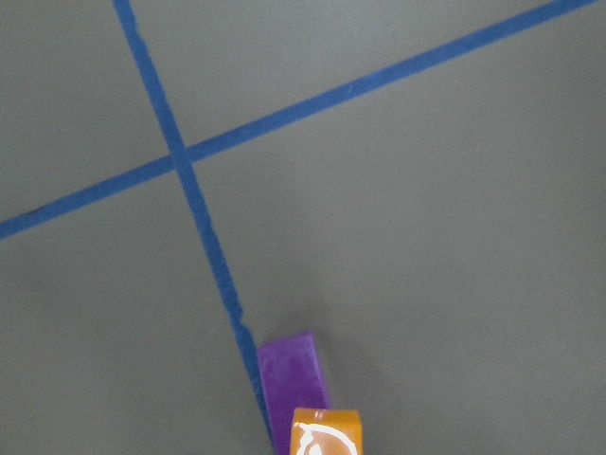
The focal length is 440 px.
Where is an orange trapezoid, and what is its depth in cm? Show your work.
Location: (326, 432)
Opposite edges: (291, 431), (362, 431)
Span in pixels = 362 - 291 = 71 px
Physical span ≈ 3.2 cm
Depth = focal length · physical span / span in pixels = 440 · 3.2 / 71 = 19.8 cm
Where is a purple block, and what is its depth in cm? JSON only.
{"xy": [294, 374], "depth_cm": 22.8}
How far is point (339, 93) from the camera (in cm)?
26.0
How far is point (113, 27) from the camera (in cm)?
27.0
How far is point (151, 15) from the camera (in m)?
0.269
